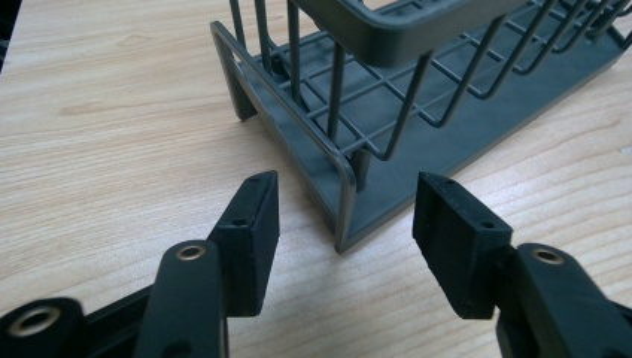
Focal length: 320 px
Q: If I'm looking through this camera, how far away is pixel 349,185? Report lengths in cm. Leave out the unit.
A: 8.4
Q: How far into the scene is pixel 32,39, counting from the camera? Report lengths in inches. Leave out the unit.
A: 8.4
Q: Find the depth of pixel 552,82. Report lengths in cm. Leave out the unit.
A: 18.1
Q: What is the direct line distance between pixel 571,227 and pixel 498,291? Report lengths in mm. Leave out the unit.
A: 115
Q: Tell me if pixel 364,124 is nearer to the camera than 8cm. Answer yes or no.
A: No
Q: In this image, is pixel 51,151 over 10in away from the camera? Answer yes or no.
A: No
